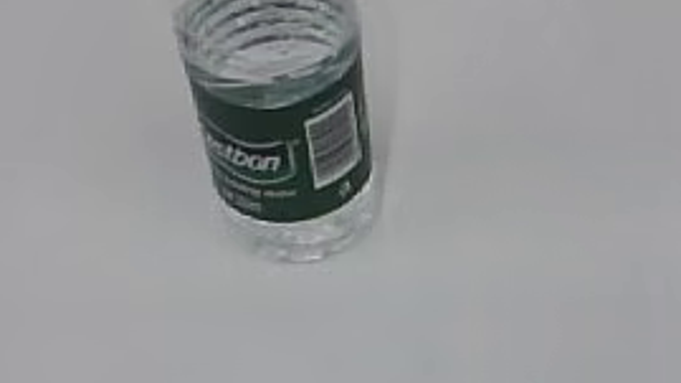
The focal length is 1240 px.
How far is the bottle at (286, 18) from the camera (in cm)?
38.8
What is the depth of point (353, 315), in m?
0.438
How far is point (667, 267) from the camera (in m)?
0.446
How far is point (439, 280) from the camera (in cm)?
44.7
